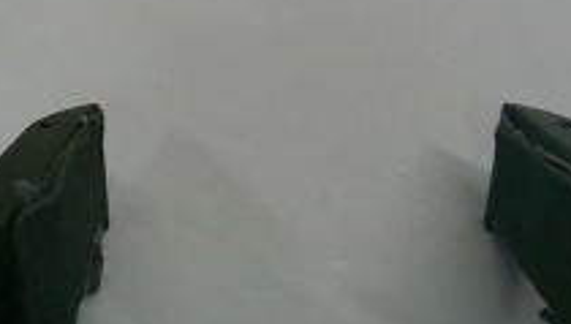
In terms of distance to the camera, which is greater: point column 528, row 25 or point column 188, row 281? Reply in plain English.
The farther one is point column 528, row 25.

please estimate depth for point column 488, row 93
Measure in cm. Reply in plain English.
The depth is 12.4 cm.

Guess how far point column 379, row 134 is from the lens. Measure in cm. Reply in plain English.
11.9 cm from the camera.

